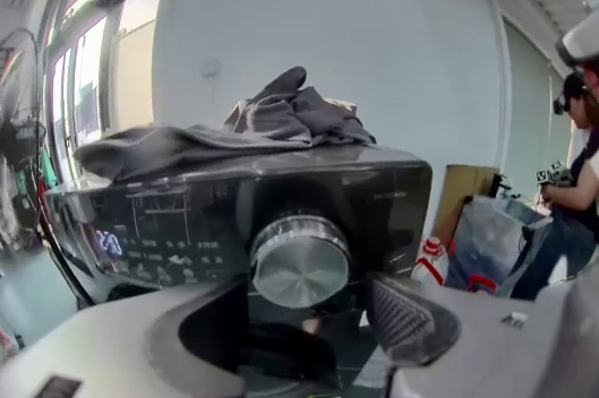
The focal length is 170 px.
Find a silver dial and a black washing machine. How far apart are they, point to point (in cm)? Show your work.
Silver dial: at (299, 262), depth ≈ 8.1 cm
Black washing machine: at (177, 221), depth ≈ 8.4 cm
Difference in the image plane ≈ 7.5 cm
Depth difference = 8.4 - 8.1 = 0.3 cm
Distance = √(difference in the image plane² + depth difference²) = √(7.5² + 0.3²) = 7.5 cm
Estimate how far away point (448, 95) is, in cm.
77.2
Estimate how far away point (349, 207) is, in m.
0.095
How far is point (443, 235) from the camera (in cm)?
106.3
